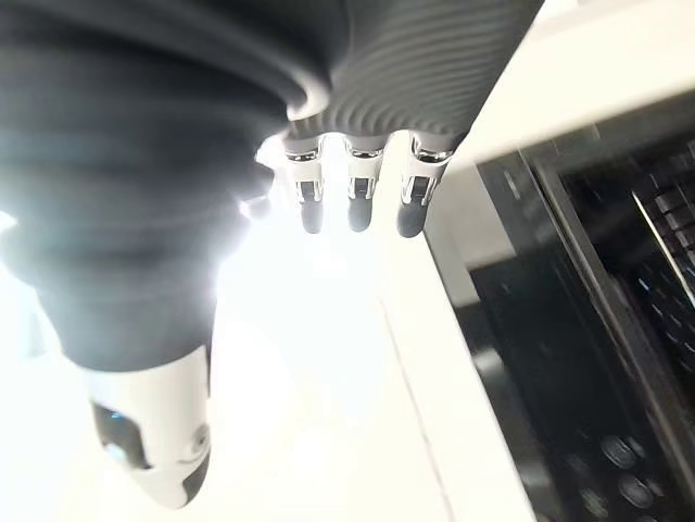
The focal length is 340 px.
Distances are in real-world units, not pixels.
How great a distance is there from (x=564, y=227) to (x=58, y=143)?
30.8 centimetres

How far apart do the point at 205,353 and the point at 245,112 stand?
47 mm

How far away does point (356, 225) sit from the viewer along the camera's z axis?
0.561 feet

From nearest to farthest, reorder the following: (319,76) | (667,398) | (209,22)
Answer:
(209,22) < (319,76) < (667,398)

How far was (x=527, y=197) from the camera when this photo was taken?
0.880 ft

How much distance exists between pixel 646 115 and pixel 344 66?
329 mm

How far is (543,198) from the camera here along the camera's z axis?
0.27 metres

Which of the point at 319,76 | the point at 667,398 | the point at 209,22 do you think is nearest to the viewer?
the point at 209,22

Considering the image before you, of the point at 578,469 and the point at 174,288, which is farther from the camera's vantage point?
the point at 578,469

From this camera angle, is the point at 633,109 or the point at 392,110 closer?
the point at 392,110

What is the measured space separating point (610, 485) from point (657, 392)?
0.07m

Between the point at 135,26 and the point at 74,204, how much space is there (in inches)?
0.83

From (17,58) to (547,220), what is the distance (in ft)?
1.00

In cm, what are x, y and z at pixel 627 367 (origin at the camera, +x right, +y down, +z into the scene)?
(20.7, 6.3, 24.0)

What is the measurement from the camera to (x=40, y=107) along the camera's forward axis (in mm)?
35

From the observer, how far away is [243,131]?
0.05m

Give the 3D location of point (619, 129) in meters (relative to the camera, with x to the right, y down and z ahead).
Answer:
(0.224, -0.115, 0.266)

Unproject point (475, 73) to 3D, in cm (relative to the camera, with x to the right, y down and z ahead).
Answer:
(2.7, -3.8, 6.5)

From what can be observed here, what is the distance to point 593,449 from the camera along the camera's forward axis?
23.8 centimetres

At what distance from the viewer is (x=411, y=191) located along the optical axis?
144 mm

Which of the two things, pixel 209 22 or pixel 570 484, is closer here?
pixel 209 22

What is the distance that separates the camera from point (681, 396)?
23.4cm

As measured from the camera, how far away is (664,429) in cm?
22.8
